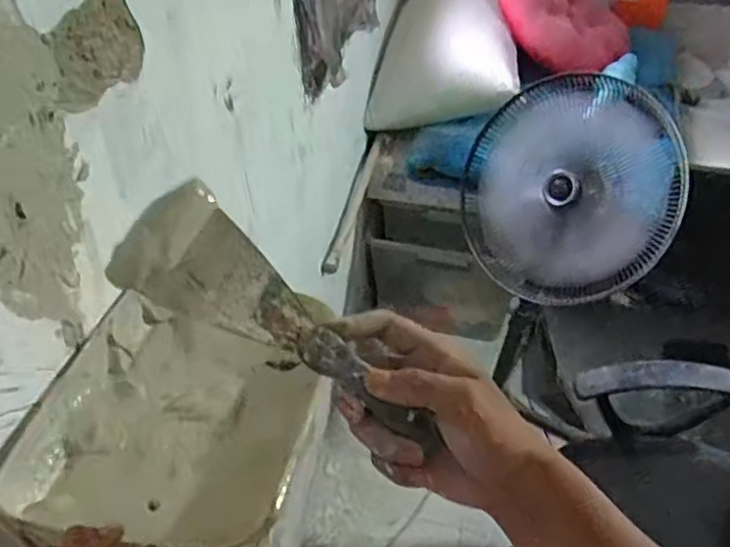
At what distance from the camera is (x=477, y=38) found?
54.73 inches

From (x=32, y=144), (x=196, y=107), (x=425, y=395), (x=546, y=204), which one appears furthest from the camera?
(x=546, y=204)

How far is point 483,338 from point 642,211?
69.1cm

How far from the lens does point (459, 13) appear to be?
1438mm

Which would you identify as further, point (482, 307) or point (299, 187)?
point (482, 307)

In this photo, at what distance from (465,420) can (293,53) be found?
0.713 m

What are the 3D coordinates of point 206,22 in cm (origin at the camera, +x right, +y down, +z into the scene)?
(-16.4, -26.0, 65.6)

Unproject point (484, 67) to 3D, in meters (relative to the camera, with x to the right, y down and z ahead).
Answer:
(0.255, -0.439, 1.354)

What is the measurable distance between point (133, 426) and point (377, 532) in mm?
1076

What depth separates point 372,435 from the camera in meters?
0.381

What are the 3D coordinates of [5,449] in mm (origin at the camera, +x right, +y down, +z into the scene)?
(-248, 122, 437)

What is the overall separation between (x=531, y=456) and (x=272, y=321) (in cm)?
17.3

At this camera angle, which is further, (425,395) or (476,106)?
(476,106)

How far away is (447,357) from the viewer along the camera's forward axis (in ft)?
1.269

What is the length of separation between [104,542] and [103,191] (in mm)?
269

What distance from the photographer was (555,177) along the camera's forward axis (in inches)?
47.21

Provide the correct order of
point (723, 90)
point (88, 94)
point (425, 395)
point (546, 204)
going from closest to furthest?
point (425, 395) < point (88, 94) < point (546, 204) < point (723, 90)

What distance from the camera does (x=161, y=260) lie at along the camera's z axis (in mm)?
368

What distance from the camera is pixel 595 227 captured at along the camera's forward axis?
1.214 meters

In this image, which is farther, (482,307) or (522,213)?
(482,307)

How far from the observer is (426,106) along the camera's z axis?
141.3cm

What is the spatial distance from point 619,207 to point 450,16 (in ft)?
1.940

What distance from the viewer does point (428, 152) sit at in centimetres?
144.1
